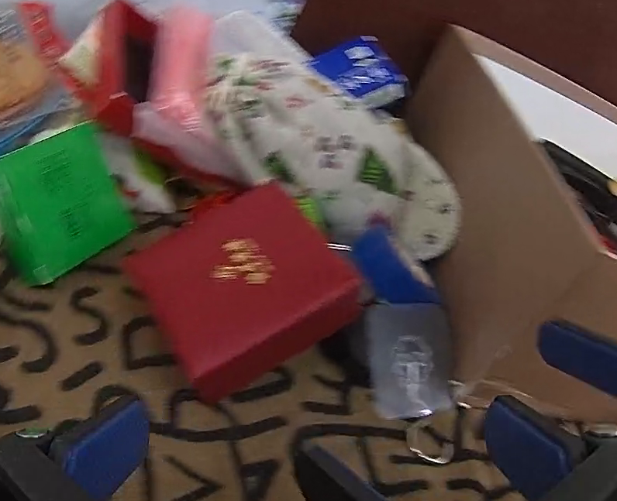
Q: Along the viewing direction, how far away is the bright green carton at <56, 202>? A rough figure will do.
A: 245 millimeters
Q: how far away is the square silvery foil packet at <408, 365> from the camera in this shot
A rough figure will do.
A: 278 millimeters
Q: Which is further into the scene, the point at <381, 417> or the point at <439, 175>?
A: the point at <439, 175>
